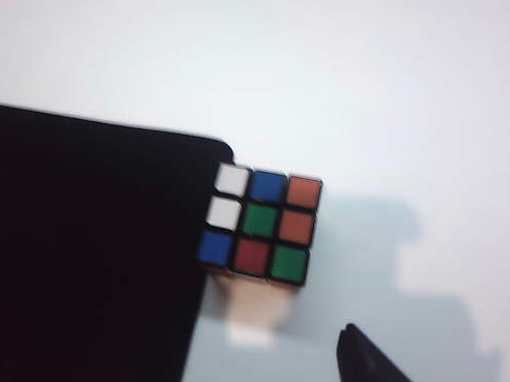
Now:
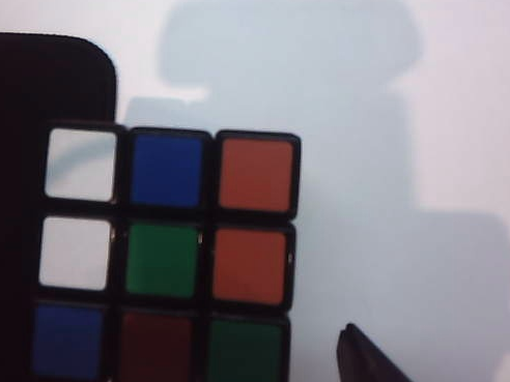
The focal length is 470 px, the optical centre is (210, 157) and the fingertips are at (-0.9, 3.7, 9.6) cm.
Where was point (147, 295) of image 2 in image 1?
[252, 234]
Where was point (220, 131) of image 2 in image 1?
[290, 176]
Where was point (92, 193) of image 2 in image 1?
[235, 191]
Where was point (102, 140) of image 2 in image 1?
[242, 172]
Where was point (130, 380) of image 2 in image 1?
[239, 267]
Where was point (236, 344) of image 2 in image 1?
[286, 257]
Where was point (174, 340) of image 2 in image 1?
[260, 252]
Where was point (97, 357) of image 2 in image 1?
[226, 256]
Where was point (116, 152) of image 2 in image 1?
[247, 177]
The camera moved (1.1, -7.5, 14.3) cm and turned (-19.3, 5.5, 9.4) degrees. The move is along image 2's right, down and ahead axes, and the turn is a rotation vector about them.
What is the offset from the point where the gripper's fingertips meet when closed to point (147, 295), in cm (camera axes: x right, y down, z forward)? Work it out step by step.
In image 1: (252, 234)
Lens distortion: small
Without the rotation = (252, 234) rotated by (19.3, -5.5, -9.4) degrees = (206, 71)
Parallax in y = 71 - 295 = -224 px
Pixels from centre = 71 - 157 = -86 px
Depth = (focal length * move down - pixels from centre * move ahead) / parallax = (470 * (-7.5) - (-86) * 14.3) / (-224) = (-3525 - (-1229.8)) / (-224) = -2295.2 / (-224) = 10.2 cm
Right of the camera = (x - centre x) * depth / focal length = (147 - 210) * 10.2 / 470 = -1.4 cm
Down from the camera = (y - centre y) * depth / focal length = (295 - 157) * 10.2 / 470 = 3.0 cm
Offset = (right, down, depth) - fingertips = (-1.4, 3.0, 10.2) - (-0.9, 3.7, 9.6) = (-0.5, -0.7, 0.6) cm
If I closed now, would that point be between the fingertips? maybe
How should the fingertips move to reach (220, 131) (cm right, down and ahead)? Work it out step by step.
In image 1: (290, 176)
Lens distortion: small
Without the rotation = (290, 176) rotated by (19.3, -5.5, -9.4) degrees = (235, 4)
Parallax in y = 4 - 131 = -127 px
Pixels from centre = 4 - 157 = -153 px
Depth = (focal length * move down - pixels from centre * move ahead) / parallax = (470 * (-7.5) - (-153) * 14.3) / (-127) = (-3525 - (-2187.9)) / (-127) = -1337.1 / (-127) = 10.5 cm
Right of the camera = (x - centre x) * depth / focal length = (220 - 210) * 10.5 / 470 = 0.2 cm
Down from the camera = (y - centre y) * depth / focal length = (131 - 157) * 10.5 / 470 = -0.6 cm
Offset = (right, down, depth) - fingertips = (0.2, -0.6, 10.5) - (-0.9, 3.7, 9.6) = (1.1, -4.3, 0.9) cm
If I closed now, would that point be between the fingertips? no
